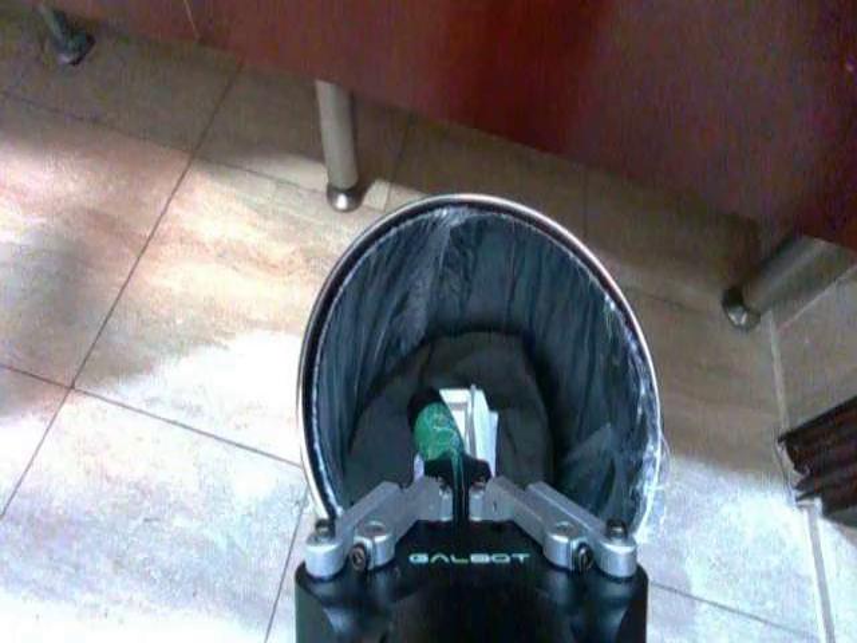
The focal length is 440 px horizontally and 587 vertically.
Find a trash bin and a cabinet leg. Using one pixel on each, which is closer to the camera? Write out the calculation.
Trash bin: pixel (450, 267), depth: about 36.5 cm
Cabinet leg: pixel (350, 186), depth: about 62.7 cm
Comparison: 36.5 < 62.7
Closer to the camera: trash bin
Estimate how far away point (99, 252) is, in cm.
58.2
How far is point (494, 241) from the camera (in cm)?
34.9
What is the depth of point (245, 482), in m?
0.499
